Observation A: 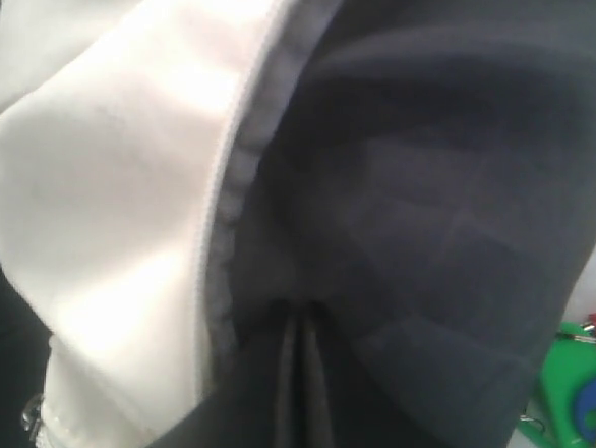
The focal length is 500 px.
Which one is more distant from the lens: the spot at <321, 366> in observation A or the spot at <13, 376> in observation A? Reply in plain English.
It would be the spot at <13, 376> in observation A.

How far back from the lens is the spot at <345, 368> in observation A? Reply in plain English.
I'd estimate 3.4 inches.

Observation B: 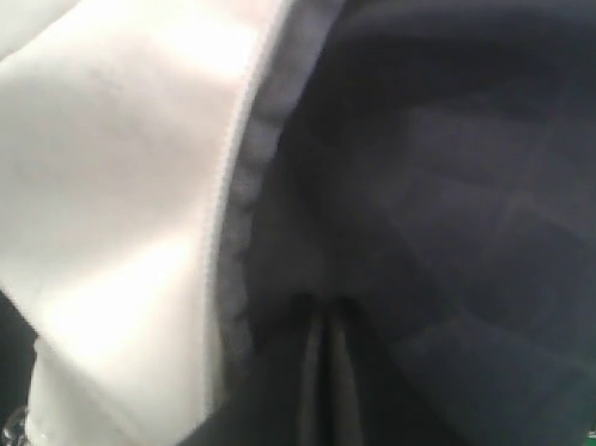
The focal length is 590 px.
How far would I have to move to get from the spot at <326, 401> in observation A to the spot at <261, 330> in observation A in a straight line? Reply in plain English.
roughly 1.0 inches

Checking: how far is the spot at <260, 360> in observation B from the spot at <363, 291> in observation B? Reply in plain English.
About 2.5 inches, straight-line.

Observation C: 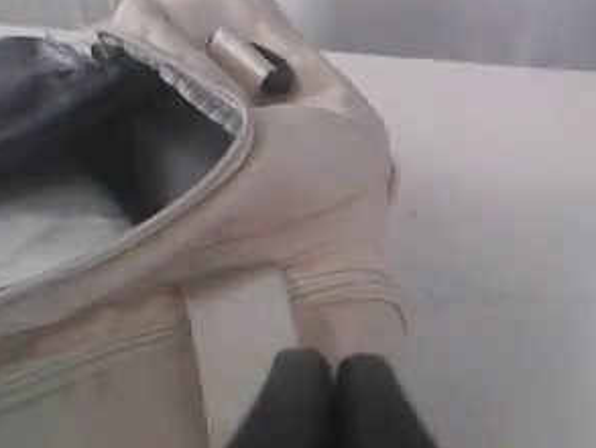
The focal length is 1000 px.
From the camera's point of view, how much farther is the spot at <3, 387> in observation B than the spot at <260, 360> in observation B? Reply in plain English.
Something like 9.9 inches.

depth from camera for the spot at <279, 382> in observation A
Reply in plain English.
Somewhere near 3.3 inches.

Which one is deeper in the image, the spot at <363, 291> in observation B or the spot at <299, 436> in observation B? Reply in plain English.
The spot at <363, 291> in observation B is deeper.

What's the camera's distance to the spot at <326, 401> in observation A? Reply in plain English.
3.0 inches.

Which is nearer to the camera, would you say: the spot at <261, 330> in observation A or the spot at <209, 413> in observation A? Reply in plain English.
Pretty sure it's the spot at <209, 413> in observation A.

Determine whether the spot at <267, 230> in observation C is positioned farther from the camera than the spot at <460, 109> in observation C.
Nope

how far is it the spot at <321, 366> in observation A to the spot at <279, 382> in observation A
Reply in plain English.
It comes to 0.4 inches.

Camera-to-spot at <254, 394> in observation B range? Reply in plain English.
The spot at <254, 394> in observation B sits about 3.2 inches away.

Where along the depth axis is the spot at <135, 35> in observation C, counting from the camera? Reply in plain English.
About 19.2 inches.

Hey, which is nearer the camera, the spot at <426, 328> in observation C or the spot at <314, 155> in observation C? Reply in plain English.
The spot at <314, 155> in observation C is nearer the lens.

